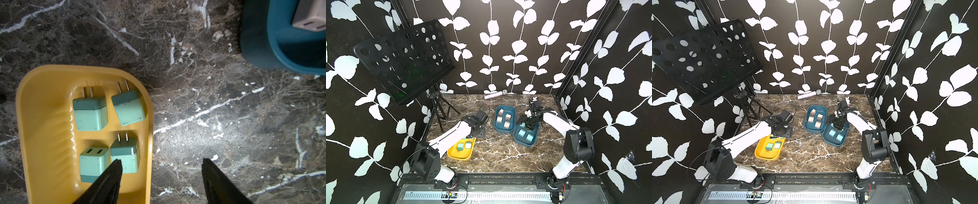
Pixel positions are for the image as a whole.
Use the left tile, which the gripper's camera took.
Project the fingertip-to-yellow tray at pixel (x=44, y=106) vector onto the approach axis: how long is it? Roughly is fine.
8 cm
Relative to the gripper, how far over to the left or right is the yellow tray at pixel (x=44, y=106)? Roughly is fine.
left by 16 cm
